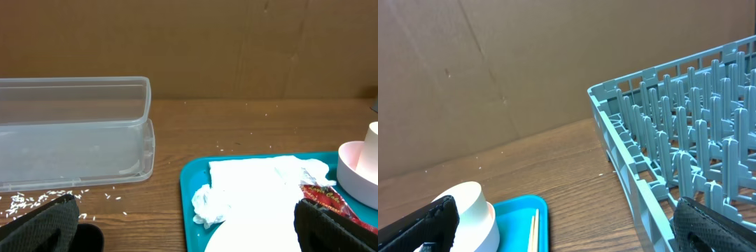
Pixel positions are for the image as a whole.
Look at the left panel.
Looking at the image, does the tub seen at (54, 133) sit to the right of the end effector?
no
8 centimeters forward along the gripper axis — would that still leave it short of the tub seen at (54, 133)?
yes
